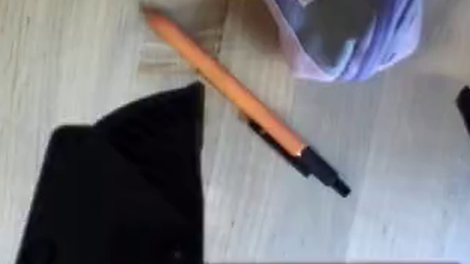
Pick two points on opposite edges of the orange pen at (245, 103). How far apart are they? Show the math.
True span ≈ 15.8 cm
Edges: (141, 5), (344, 196)
Span in pixels = sqrt((344 - 141)^2 + (196 - 5)^2) = 279 px
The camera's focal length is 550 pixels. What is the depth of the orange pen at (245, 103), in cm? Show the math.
Distance = focal length * true span / span in pixels = 550 * 15.8 / 279 = 31.1 cm
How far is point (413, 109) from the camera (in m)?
0.300
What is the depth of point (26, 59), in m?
0.331
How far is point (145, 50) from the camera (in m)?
0.320
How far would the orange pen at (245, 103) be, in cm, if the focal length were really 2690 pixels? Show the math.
Distance = focal length * true span / span in pixels = 2690 * 15.8 / 279 = 152.3 cm
